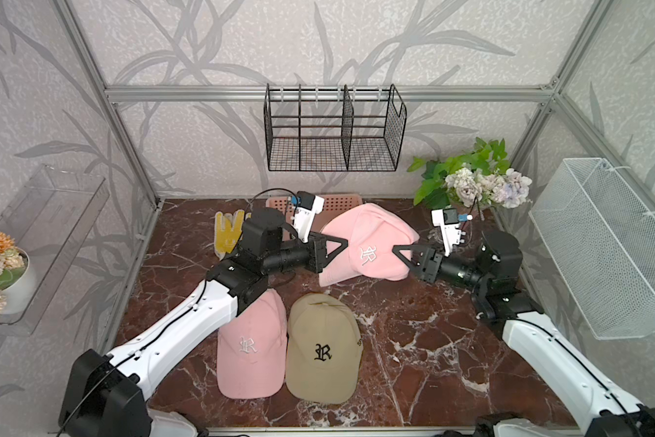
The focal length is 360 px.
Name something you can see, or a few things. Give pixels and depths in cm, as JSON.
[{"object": "beige baseball cap", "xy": [324, 349], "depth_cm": 83.1}, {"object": "pink vase with flowers", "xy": [474, 183], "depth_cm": 85.2}, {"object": "black wire rack", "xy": [305, 129], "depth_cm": 105.8}, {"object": "clear acrylic shelf", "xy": [53, 217], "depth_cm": 75.8}]
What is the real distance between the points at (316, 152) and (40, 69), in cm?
67.9
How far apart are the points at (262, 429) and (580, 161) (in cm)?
91.4
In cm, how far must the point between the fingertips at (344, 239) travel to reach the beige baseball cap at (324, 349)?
27.6
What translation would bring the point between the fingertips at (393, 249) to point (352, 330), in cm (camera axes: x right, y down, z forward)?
-7.3, 19.9, 10.8
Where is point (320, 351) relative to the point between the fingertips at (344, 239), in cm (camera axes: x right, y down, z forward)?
-4.7, 25.8, 9.5
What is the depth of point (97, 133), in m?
0.971
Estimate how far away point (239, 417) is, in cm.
80.2
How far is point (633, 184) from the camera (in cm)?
72.9
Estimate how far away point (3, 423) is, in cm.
67.3
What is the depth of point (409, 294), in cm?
100.2
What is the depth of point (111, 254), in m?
1.032
